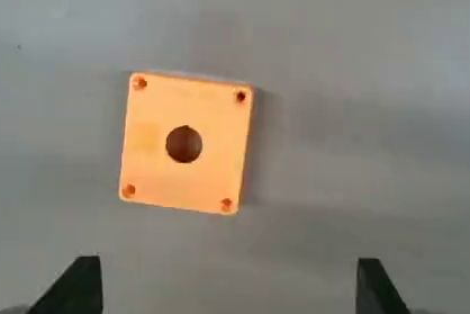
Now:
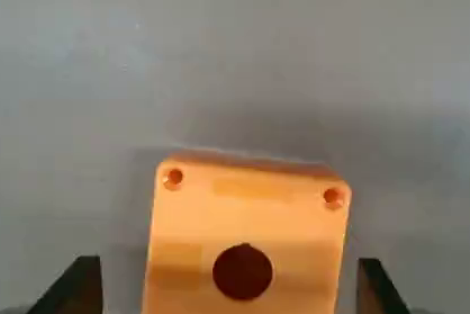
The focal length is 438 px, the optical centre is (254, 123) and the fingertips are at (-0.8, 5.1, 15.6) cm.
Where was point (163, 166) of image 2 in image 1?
[133, 75]
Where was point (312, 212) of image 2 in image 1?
[228, 105]
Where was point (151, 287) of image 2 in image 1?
[126, 153]
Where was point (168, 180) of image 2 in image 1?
[137, 84]
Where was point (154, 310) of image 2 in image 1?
[128, 167]
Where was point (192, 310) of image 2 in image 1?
[152, 167]
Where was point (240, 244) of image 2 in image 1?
[183, 126]
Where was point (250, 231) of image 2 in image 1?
[188, 117]
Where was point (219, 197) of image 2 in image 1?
[169, 96]
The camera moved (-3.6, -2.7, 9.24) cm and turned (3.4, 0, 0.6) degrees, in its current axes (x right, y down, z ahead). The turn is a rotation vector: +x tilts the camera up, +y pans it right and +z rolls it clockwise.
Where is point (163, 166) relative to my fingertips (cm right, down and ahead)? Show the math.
Same point in image 1: (133, 75)
Lens distortion: small
Corrected for the turn = (133, 75) rotated by (-3.4, 0, -0.6) degrees = (133, 102)
Parallax in y = 102 - 166 = -64 px
Pixels from centre = 102 - 123 = -21 px
Depth = (focal length * move down - pixels from centre * move ahead) / parallax = (438 * (-2.7) - (-21) * 9.24) / (-64) = (-1182.6 - (-194.04)) / (-64) = -988.56 / (-64) = 15.4 cm
Right of the camera = (x - centre x) * depth / focal length = (163 - 254) * 15.4 / 438 = -3.2 cm
Down from the camera = (y - centre y) * depth / focal length = (166 - 123) * 15.4 / 438 = 1.5 cm
Offset = (right, down, depth) - fingertips = (-3.2, 1.5, 15.4) - (-0.8, 5.1, 15.6) = (-2.4, -3.6, -0.2) cm
Would the fingertips close on that exact spot? no
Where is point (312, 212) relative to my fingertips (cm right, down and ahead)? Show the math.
Same point in image 1: (228, 105)
Lens distortion: small
Corrected for the turn = (228, 105) rotated by (-3.4, 0, -0.6) degrees = (228, 131)
Parallax in x = 228 - 312 = -84 px
Pixels from centre = 228 - 254 = -26 px
Depth = (focal length * move right - pixels from centre * move ahead) / parallax = (438 * (-3.6) - (-26) * 9.24) / (-84) = (-1576.8 - (-240.24)) / (-84) = -1336.56 / (-84) = 15.9 cm
Right of the camera = (x - centre x) * depth / focal length = (312 - 254) * 15.9 / 438 = 2.1 cm
Down from the camera = (y - centre y) * depth / focal length = (212 - 123) * 15.9 / 438 = 3.2 cm
Offset = (right, down, depth) - fingertips = (2.1, 3.2, 15.9) - (-0.8, 5.1, 15.6) = (2.9, -1.9, 0.3) cm
Would the fingertips close on that exact spot? maybe
